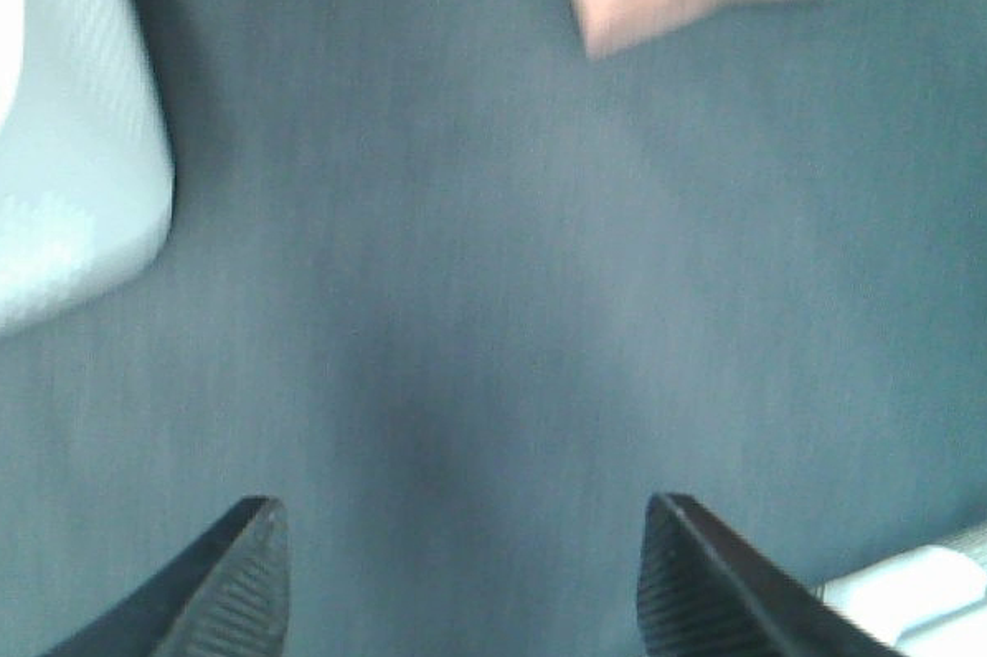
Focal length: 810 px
- In this image, how far are the gripper's fingertips from the towel at [682, 5]? [centimeters] Tell me briefly.
- The towel at [682, 5] is 40.5 cm away.
